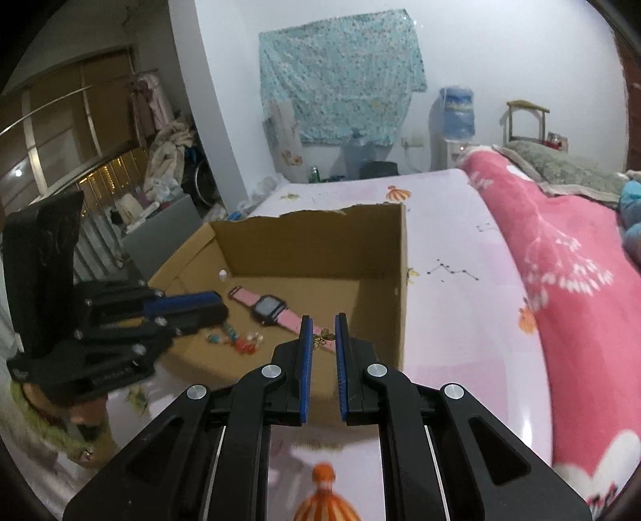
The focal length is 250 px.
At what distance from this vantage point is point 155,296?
149mm

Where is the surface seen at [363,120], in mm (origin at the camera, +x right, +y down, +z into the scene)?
(277, -1085, 1637)

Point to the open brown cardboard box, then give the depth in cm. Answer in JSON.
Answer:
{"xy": [384, 256], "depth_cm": 30.8}

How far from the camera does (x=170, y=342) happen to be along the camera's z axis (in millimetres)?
121

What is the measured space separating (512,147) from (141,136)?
2.514m

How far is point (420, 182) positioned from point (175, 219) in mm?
1397

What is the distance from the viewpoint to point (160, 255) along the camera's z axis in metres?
1.294

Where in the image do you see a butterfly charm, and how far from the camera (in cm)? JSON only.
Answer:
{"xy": [323, 336], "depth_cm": 26.9}

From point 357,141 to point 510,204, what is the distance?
5.150 ft

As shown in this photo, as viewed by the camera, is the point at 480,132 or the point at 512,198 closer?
the point at 512,198

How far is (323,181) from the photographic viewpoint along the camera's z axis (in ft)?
6.539

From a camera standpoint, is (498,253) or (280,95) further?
(280,95)

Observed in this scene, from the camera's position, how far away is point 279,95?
1637mm

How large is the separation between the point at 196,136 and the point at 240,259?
6.024 ft

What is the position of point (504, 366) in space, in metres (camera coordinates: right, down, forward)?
(0.175, 0.102, 0.180)

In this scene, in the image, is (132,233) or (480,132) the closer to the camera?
(132,233)

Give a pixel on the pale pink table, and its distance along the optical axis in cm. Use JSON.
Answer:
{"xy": [452, 289], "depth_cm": 28.1}

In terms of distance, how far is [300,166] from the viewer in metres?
1.866

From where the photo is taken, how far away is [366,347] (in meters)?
0.093

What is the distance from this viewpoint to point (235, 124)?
1466 mm
